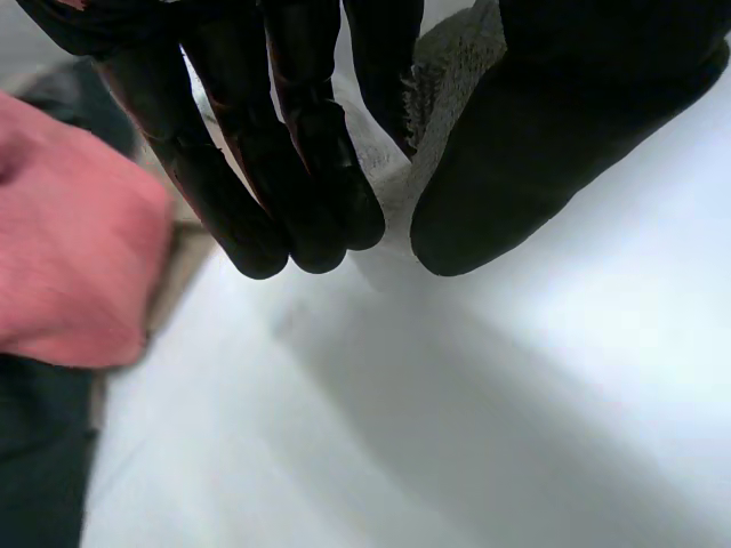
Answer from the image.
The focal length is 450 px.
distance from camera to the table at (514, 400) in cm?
about 20.6 centimeters

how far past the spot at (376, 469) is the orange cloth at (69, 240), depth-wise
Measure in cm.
about 6.5 centimeters

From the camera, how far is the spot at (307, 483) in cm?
about 22.0 centimeters

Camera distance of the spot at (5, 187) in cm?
about 32.1 centimeters

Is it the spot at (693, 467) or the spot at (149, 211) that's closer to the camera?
the spot at (693, 467)

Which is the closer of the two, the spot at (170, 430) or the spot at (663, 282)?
the spot at (663, 282)

